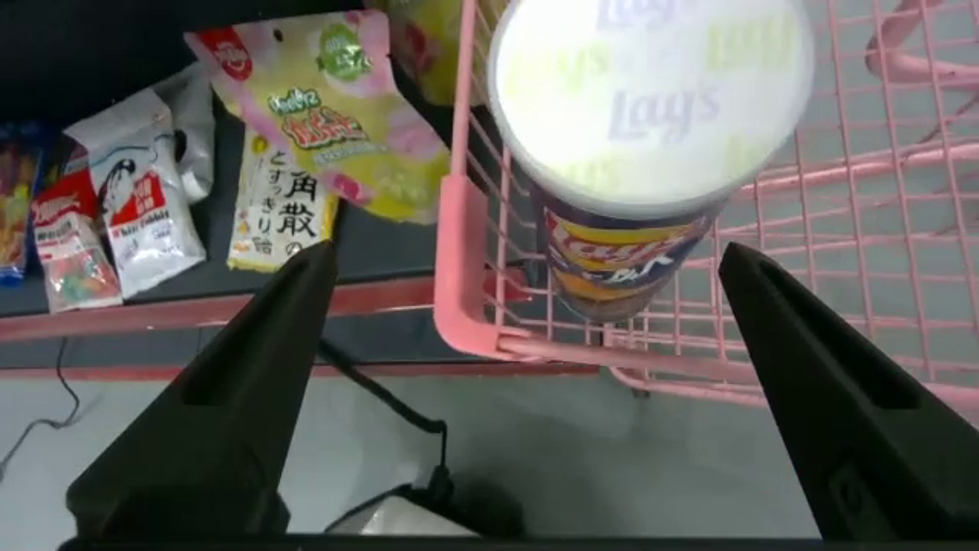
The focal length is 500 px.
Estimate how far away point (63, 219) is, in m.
0.609
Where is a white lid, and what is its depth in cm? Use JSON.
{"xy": [650, 89], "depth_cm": 10.6}
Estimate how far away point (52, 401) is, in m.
1.315
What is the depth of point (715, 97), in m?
0.103
